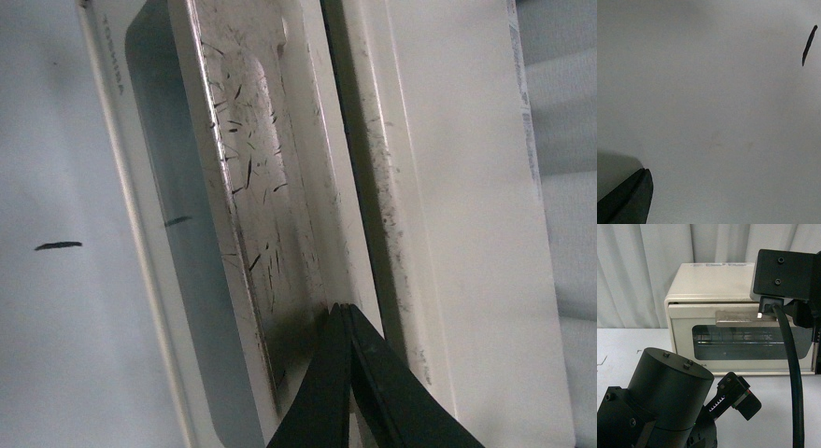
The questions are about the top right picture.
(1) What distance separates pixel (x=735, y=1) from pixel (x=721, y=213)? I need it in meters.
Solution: 0.085 m
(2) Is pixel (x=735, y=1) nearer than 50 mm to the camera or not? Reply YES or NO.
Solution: NO
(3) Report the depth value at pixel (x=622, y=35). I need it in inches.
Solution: 3.9 in
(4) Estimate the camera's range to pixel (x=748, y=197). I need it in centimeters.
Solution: 13.6 cm
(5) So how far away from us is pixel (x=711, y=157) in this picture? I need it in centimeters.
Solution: 12.2 cm
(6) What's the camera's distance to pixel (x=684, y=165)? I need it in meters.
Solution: 0.115 m
